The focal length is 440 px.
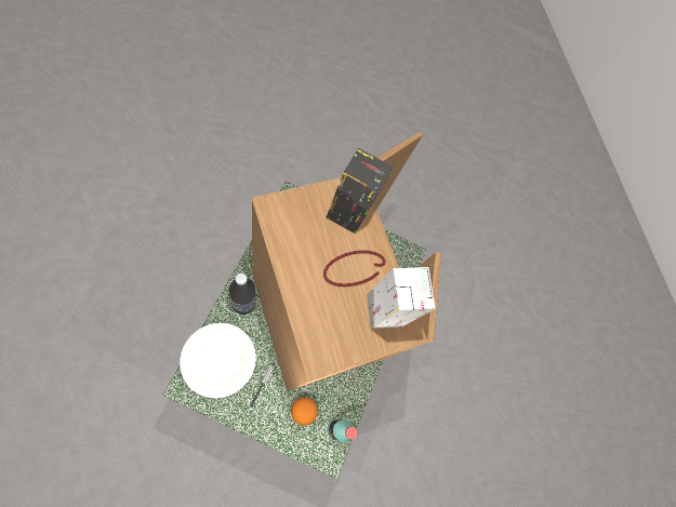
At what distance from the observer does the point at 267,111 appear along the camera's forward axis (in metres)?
2.771

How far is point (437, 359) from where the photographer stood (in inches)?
96.00

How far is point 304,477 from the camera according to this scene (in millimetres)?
2123

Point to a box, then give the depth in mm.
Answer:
[358, 189], 797 mm

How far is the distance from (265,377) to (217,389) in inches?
5.79

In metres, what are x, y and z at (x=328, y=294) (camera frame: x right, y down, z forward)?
(-0.020, 0.085, 0.902)

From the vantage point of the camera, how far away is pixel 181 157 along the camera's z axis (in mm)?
2562

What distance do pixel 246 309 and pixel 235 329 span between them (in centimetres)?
8.1

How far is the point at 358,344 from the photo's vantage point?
87.9cm

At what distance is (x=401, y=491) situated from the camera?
85.89 inches

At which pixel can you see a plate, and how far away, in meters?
(217, 360), 1.369 meters

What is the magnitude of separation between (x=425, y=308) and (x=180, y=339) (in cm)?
181.2

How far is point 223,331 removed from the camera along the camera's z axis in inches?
54.83

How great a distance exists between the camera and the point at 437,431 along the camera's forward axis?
2.309 metres

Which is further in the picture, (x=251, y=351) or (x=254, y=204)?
(x=251, y=351)

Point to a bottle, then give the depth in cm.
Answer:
(242,294), 123.6 cm

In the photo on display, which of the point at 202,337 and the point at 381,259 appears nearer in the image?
the point at 381,259

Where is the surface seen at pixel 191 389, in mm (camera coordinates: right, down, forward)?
(-441, 412, 1311)

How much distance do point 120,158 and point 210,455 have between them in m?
1.694
